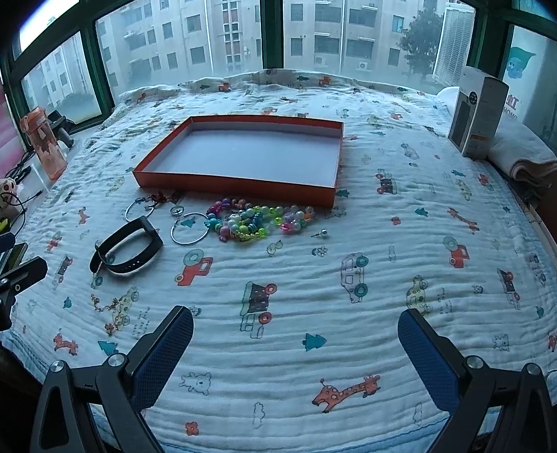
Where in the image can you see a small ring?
(177, 211)

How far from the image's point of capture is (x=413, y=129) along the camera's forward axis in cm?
43.2

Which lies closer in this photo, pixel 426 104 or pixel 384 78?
pixel 426 104

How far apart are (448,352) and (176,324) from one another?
0.106m

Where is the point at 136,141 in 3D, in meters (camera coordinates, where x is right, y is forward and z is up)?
(-0.325, 0.467, 0.195)

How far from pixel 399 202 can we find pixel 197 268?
25.5 cm

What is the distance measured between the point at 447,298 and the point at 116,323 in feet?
1.096

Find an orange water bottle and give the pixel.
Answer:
(45, 147)

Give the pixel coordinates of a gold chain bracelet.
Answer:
[111, 307]

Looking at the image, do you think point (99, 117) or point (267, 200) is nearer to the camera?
point (267, 200)

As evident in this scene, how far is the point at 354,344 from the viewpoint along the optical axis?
177mm

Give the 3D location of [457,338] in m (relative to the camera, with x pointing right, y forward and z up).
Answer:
(0.164, 0.164, -0.102)

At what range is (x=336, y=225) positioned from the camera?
0.268m

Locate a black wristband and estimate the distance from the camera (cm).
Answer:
[127,248], 26.3 cm

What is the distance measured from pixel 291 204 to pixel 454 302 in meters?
0.215

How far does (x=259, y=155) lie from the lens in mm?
372

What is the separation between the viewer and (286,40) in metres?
0.530

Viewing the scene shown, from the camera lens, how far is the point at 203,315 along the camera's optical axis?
204 mm

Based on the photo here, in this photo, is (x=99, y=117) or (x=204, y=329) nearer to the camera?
(x=204, y=329)

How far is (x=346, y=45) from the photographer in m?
0.524

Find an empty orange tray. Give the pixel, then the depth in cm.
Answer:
(233, 187), 30.0 cm

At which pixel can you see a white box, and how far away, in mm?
[478, 116], 303 mm

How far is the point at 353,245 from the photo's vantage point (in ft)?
0.814
